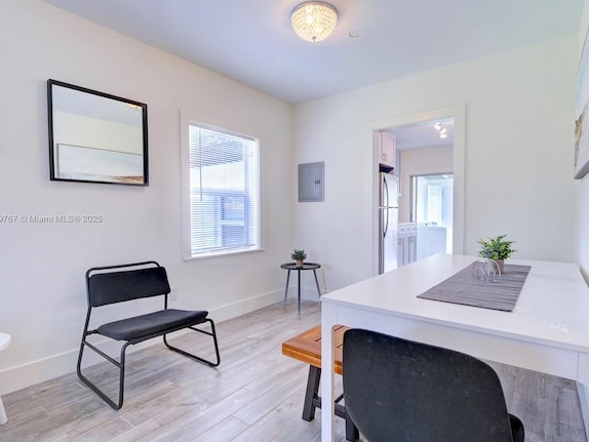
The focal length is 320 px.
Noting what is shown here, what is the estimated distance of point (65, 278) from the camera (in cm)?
227

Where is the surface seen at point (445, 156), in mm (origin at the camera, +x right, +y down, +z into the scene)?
(2882, -1230, 6025)

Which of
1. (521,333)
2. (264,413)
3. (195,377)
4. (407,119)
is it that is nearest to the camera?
(521,333)

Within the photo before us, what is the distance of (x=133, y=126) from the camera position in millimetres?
2575

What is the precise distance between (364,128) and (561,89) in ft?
5.61

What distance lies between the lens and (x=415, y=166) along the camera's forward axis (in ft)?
21.0

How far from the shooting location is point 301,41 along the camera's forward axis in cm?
256

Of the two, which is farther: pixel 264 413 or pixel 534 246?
pixel 534 246

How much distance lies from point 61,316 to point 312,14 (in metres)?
2.68

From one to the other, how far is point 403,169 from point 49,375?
6206mm

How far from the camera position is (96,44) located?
7.81ft

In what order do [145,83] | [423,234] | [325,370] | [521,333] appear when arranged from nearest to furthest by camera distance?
[521,333]
[325,370]
[145,83]
[423,234]

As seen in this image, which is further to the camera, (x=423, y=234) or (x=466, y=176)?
(x=423, y=234)

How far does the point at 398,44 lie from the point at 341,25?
59cm

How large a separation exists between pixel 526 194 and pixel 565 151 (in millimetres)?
419

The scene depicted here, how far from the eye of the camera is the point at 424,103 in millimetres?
3179

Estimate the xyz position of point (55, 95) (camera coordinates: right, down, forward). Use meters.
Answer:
(-1.60, -0.84, 2.17)

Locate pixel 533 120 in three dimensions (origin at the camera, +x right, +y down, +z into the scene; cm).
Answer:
(200, -84, 264)

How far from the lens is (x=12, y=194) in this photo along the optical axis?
203 centimetres

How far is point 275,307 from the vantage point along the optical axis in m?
3.79

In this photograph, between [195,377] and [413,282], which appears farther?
[195,377]

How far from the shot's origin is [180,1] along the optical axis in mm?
2085

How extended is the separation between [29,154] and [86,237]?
2.12ft
